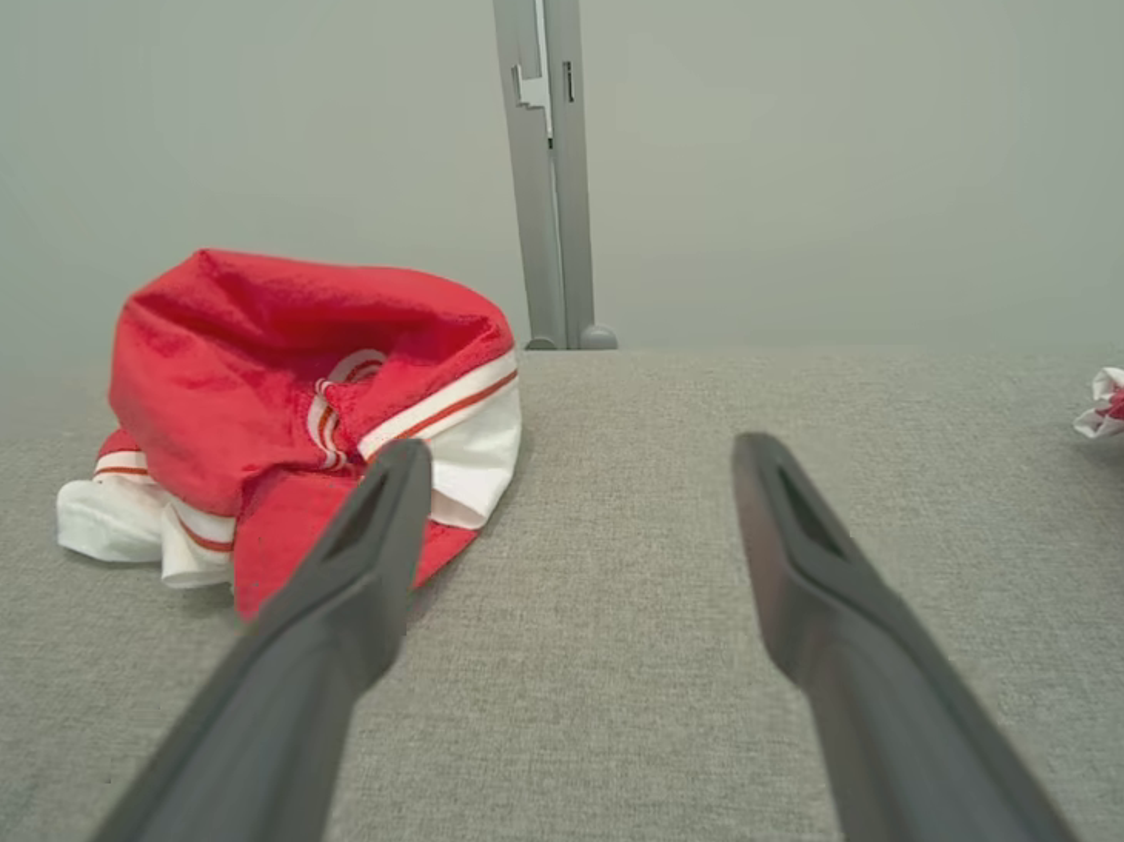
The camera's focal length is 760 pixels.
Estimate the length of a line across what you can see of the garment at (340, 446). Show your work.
Actual size ≈ 16.0 cm
Edges: (113, 367), (499, 502)
Size in the image = √((499 - 113)² + (502 - 367)²) = 409 px
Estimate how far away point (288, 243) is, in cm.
78.6
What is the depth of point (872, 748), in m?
0.068
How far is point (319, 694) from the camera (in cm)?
7.2
